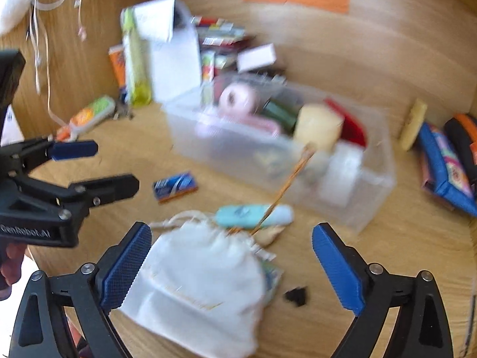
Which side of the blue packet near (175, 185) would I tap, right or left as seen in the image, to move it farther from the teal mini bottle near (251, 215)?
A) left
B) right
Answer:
B)
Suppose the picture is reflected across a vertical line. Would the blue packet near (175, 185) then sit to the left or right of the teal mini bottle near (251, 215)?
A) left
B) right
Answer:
B)
